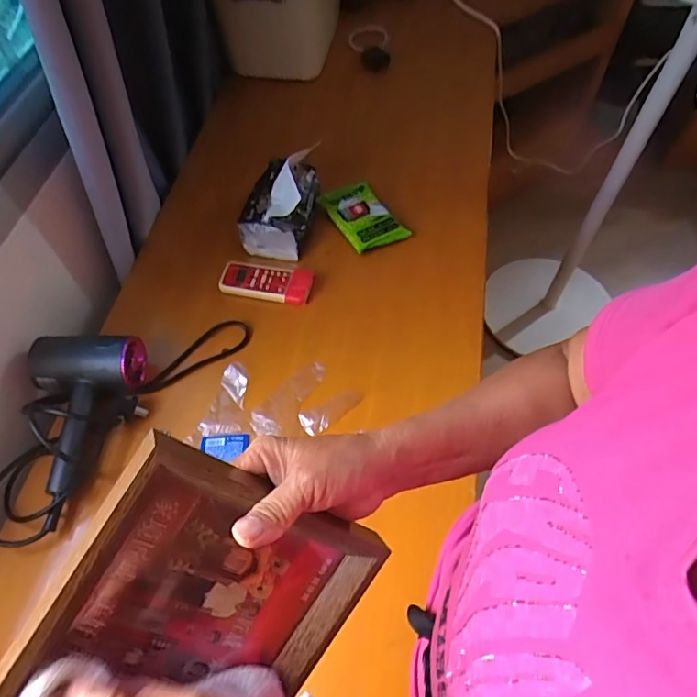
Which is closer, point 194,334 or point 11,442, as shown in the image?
point 11,442

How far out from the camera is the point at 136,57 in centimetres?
79.1

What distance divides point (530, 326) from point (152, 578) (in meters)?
1.409

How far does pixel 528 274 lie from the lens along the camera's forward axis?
1.625 m

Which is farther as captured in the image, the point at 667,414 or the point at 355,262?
the point at 355,262

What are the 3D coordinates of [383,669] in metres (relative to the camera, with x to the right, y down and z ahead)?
(0.035, 0.317, 0.507)

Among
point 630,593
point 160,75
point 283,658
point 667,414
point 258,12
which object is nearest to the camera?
point 630,593

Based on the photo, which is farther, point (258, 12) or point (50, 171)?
point (258, 12)

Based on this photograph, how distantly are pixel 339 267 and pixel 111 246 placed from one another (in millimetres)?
341

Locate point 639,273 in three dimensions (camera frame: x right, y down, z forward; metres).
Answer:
(0.935, -0.239, 1.712)

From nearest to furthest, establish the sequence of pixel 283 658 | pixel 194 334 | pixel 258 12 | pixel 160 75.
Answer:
pixel 283 658, pixel 194 334, pixel 160 75, pixel 258 12

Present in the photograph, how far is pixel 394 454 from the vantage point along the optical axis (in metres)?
0.332

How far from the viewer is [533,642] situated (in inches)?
9.71

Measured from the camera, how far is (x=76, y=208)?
69.7 centimetres

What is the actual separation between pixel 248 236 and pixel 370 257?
18.5cm

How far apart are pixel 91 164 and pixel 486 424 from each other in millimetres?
600

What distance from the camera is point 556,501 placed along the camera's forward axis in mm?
263

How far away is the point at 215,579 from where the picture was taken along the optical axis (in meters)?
0.314

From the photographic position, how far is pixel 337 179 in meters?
1.475

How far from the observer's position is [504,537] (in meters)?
0.286

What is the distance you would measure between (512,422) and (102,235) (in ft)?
2.111

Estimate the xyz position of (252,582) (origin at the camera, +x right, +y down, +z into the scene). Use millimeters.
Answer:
(-61, 149, 325)

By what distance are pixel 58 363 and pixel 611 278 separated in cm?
162.8
